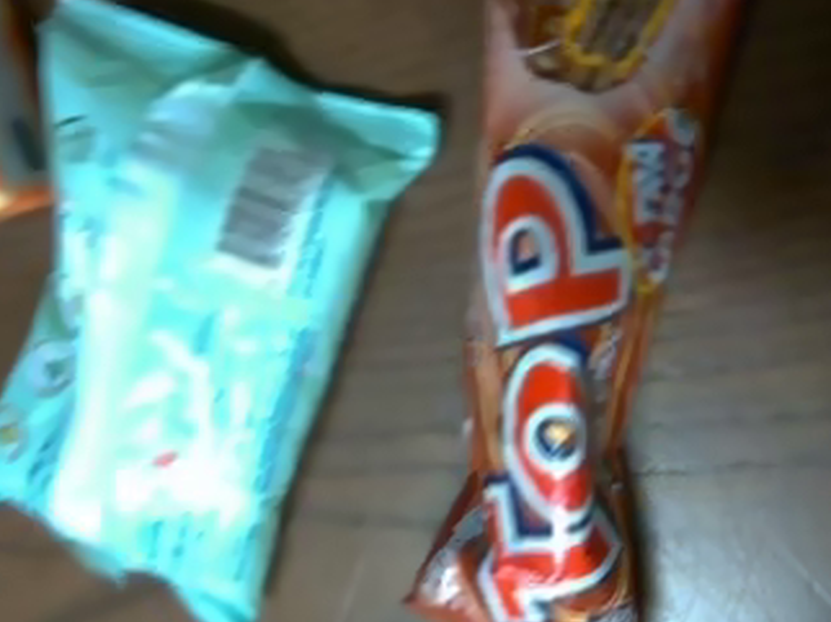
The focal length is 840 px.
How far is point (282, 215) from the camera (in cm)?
16.4
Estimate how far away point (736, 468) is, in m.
0.167
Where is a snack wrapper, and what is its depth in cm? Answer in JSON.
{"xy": [230, 171], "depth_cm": 16.4}
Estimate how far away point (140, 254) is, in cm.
16.6
